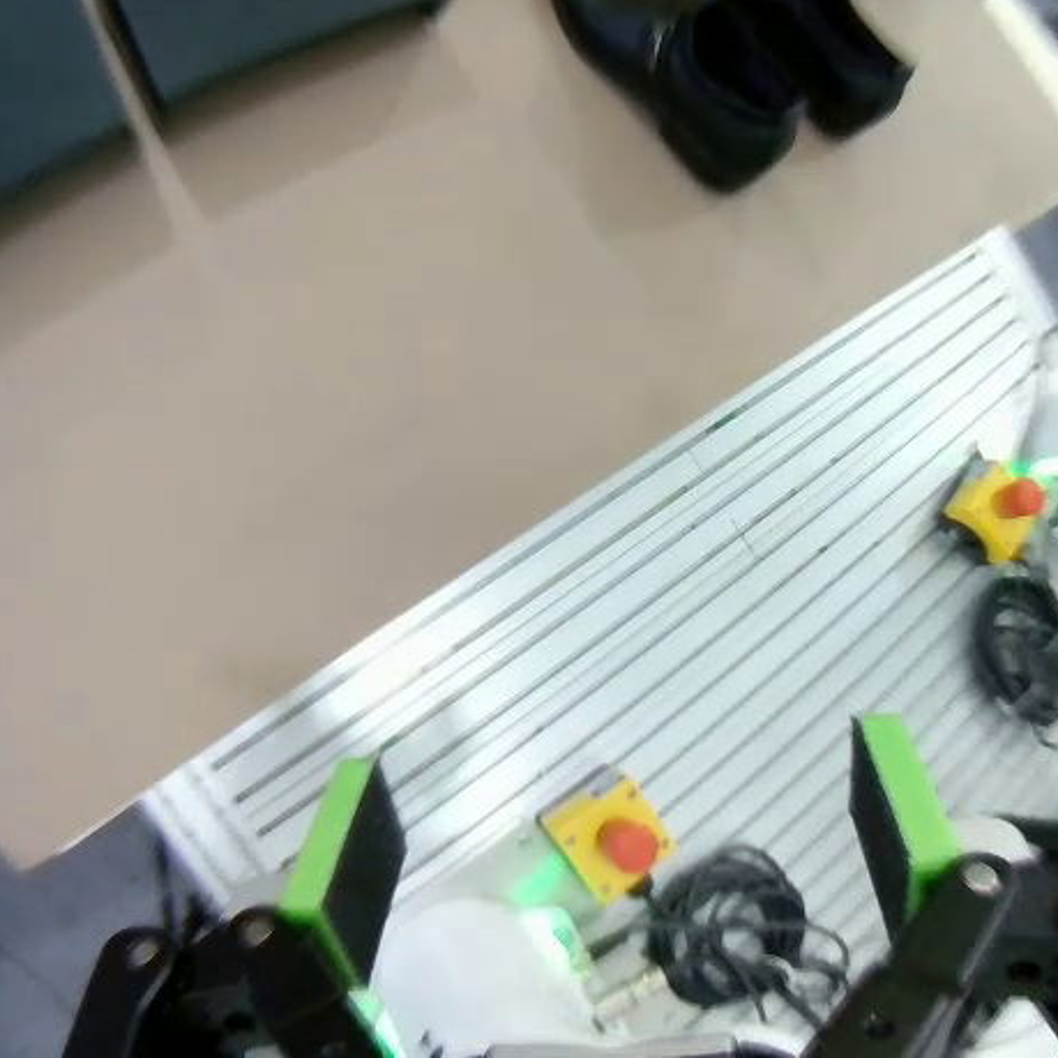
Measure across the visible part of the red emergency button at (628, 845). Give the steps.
True span ≈ 4.2 cm
Edge pixels: (598, 845), (658, 845)
Span in pixels = 658 − 598 = 60 px
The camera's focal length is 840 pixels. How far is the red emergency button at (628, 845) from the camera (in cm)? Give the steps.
Distance from the camera = focal length × true span ÷ span in pixels = 840 × 4.2 ÷ 60 = 58.8 cm
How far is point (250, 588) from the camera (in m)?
0.461
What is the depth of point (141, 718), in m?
0.427
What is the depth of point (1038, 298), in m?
0.918
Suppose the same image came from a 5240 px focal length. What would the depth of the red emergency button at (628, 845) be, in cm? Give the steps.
Distance from the camera = focal length × true span ÷ span in pixels = 5240 × 4.2 ÷ 60 = 366.8 cm
